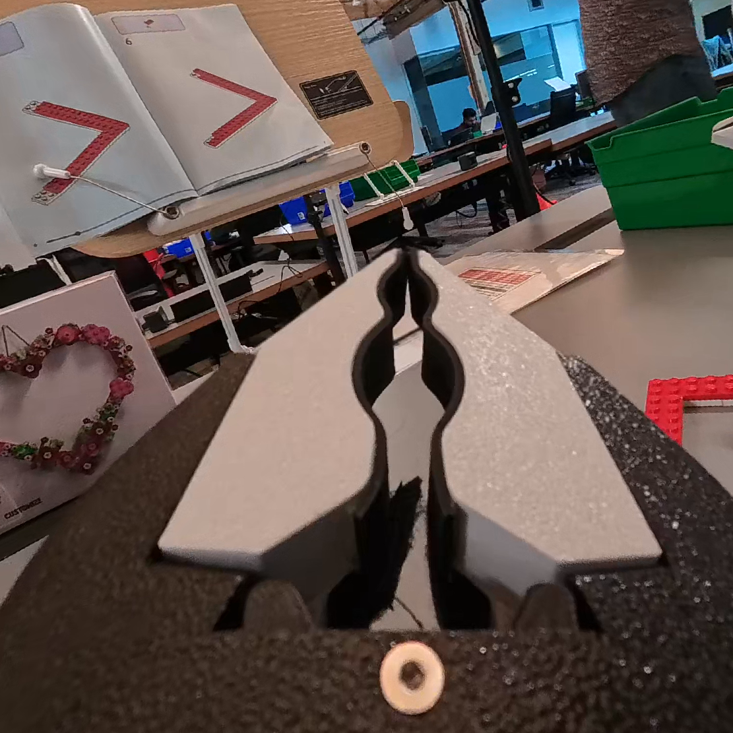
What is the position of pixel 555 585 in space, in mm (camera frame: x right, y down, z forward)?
(22, 25, 62)

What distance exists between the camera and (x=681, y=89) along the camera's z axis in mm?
1360

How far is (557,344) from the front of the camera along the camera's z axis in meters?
0.362

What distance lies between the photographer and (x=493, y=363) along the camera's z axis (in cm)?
9.3

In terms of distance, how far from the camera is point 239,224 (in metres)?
3.749

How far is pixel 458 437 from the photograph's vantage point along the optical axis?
80 mm

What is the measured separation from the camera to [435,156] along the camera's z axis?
4.764 m

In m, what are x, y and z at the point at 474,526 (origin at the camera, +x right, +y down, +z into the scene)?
(0.014, 0.020, 0.071)

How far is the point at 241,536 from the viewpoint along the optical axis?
0.230ft

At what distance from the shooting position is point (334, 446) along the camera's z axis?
0.264ft

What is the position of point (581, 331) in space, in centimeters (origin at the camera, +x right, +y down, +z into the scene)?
(15.3, -2.6, 36.3)

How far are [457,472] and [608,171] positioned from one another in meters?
0.547

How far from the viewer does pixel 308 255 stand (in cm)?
210.7
